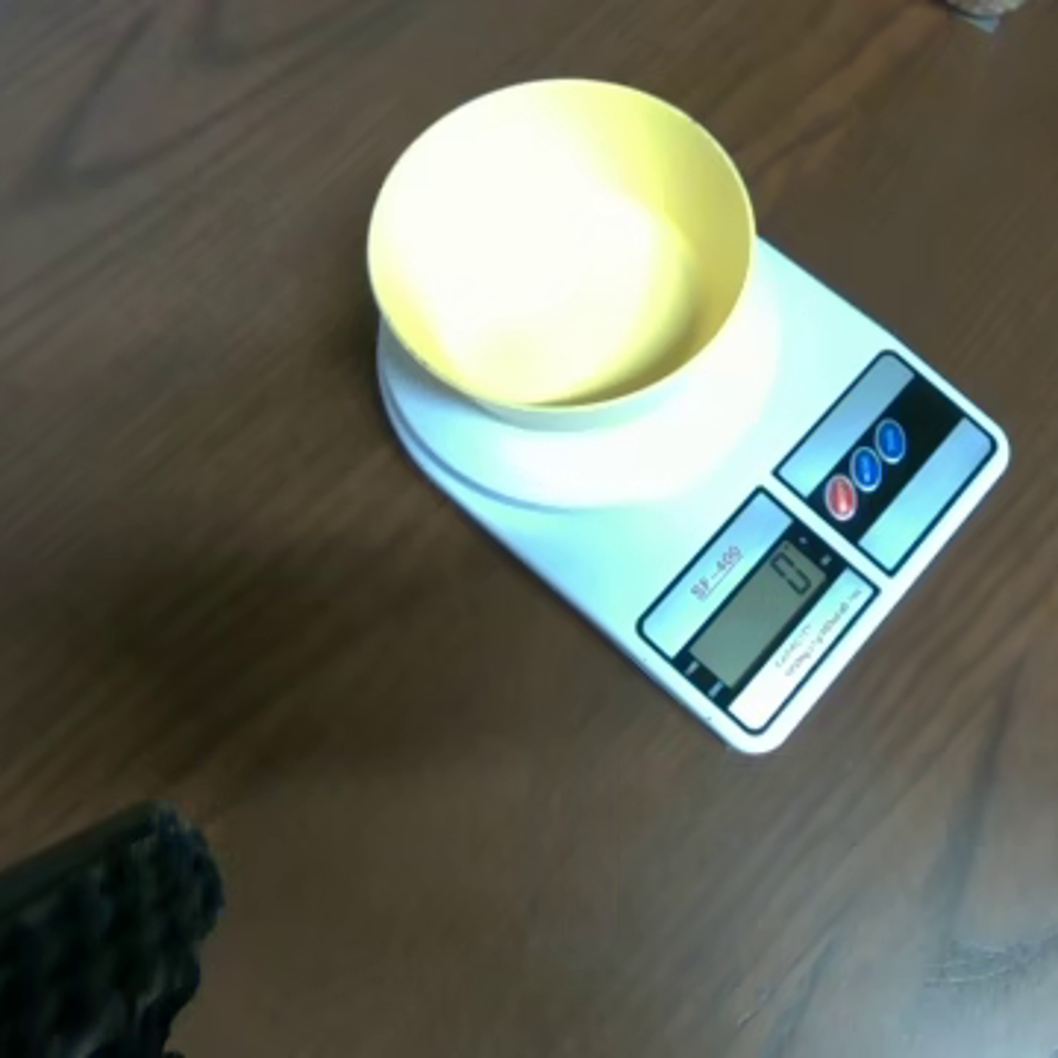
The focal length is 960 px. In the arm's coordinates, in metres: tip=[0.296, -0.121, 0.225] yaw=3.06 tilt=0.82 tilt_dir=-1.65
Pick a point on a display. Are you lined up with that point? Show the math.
Display: pixel (786, 583)
Where the gripper would land if it went straight down: (668, 884)
Gap right in the image ≈ 0.038 m
Gap up in the image ≈ 0.096 m
Image right, in the arm's axes = (cos(yaw), sin(yaw)) = (cos(3.06), sin(3.06)) = (-0.997, 0.082)
Image up, in the arm's axes = (-sin(yaw), cos(yaw)) = (-0.082, -0.997)
Move = gap right × image right + gap up × image up = 0.038 × (-0.997, 0.082) + 0.096 × (-0.082, -0.997) = (-0.046, -0.093) m
Goal = tip + move = (0.296, -0.121) + (-0.046, -0.093) = (0.250, -0.214) m
Length of the move = √((-0.046)² + (-0.093)²) = 0.104 m
Lined up (within 0.02 m)? 0.104 ≥ 0.02, so no
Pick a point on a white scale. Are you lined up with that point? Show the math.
White scale: pixel (739, 518)
Where the gripper would land if it went straight down: (668, 884)
Gap right in the image ≈ 0.022 m
Gap up in the image ≈ 0.118 m
Image right, in the arm's axes = (cos(yaw), sin(yaw)) = (cos(3.06), sin(3.06)) = (-0.997, 0.082)
Image up, in the arm's axes = (-sin(yaw), cos(yaw)) = (-0.082, -0.997)
Move = gap right × image right + gap up × image up = 0.022 × (-0.997, 0.082) + 0.118 × (-0.082, -0.997) = (-0.032, -0.116) m
Goal = tip + move = (0.296, -0.121) + (-0.032, -0.116) = (0.264, -0.237) m
Length of the move = √((-0.032)² + (-0.116)²) = 0.120 m
Lined up (within 0.02 m)? 0.120 ≥ 0.02, so no
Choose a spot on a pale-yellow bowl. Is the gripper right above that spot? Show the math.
Pale-yellow bowl: pixel (562, 221)
Where the gripper would land if it went straight down: (668, 884)
Gap right in the image ≈ -0.040 m
Gap up in the image ≈ 0.217 m
Image right, in the arm's axes = (cos(yaw), sin(yaw)) = (cos(3.06), sin(3.06)) = (-0.997, 0.082)
Image up, in the arm's axes = (-sin(yaw), cos(yaw)) = (-0.082, -0.997)
Move = gap right × image right + gap up × image up = -0.040 × (-0.997, 0.082) + 0.217 × (-0.082, -0.997) = (0.022, -0.220) m
Goal = tip + move = (0.296, -0.121) + (0.022, -0.220) = (0.318, -0.341) m
Length of the move = √(0.022² + (-0.220)²) = 0.221 m
Lined up (within 0.02 m)? 0.221 ≥ 0.02, so no
